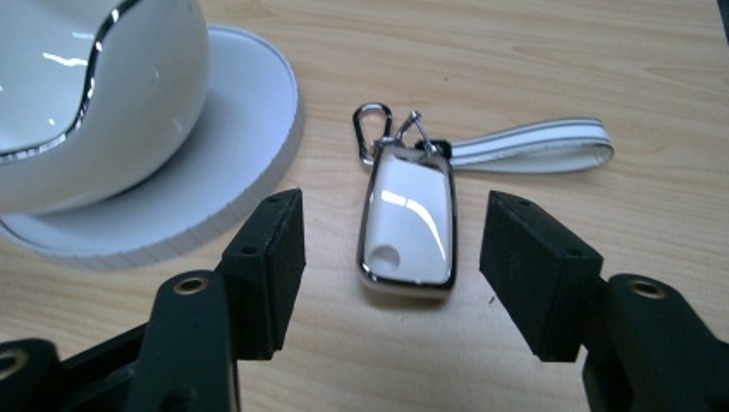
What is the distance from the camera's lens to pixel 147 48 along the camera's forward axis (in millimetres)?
126

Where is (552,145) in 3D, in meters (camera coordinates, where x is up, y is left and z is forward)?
(0.027, -0.085, 0.168)

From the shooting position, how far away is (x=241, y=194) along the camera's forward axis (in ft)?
0.566

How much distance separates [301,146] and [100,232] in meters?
0.102

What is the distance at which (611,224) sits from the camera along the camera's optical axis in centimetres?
16.8

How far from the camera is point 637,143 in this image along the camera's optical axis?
19.2 centimetres

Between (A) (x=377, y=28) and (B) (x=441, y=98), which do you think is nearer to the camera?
(B) (x=441, y=98)

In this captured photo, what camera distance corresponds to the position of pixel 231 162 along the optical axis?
0.602 ft

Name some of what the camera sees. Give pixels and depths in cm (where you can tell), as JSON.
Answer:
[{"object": "white strap", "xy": [539, 146], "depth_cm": 16.9}, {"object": "metal clip", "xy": [375, 129]}, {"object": "white key fob", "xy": [410, 220], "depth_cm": 15.9}]

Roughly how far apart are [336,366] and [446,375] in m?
0.042

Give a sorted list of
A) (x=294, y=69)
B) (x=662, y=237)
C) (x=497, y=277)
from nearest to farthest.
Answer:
(x=497, y=277)
(x=662, y=237)
(x=294, y=69)

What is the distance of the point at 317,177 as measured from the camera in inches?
7.55

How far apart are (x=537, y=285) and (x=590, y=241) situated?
110 mm

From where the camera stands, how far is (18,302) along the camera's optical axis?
16.7 cm

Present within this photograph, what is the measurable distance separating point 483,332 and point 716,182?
0.138m

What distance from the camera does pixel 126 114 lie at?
128 mm

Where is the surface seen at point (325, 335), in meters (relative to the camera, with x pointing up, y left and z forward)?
(-0.053, 0.015, 0.151)

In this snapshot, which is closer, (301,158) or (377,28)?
(301,158)
